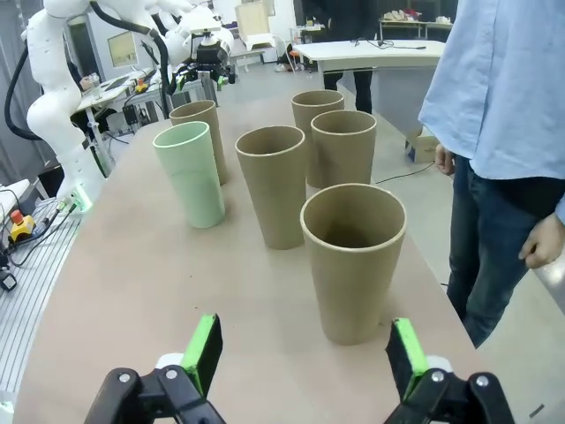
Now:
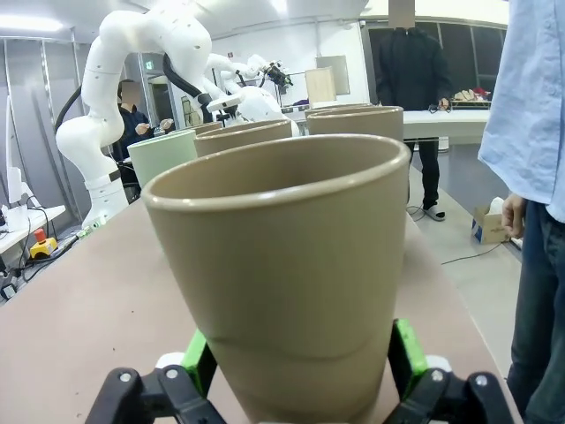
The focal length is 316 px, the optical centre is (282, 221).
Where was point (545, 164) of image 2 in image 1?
[470, 131]
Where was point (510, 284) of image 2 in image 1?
[443, 200]
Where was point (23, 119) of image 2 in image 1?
out of view
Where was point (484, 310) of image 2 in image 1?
[421, 223]
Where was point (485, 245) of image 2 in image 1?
[419, 164]
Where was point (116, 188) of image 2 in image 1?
[89, 155]
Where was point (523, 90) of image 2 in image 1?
[458, 74]
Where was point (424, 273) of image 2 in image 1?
hidden
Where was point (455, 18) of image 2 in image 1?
out of view
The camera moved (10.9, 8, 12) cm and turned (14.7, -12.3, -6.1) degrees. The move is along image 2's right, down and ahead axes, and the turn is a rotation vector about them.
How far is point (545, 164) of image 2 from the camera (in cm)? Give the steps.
In image 1: (470, 131)
Lens distortion: too large to triangulate
Estimated depth ≈ 34.0 cm
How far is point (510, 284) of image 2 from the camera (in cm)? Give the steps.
In image 1: (443, 200)
Lens distortion: too large to triangulate
Estimated depth ≈ 146.2 cm
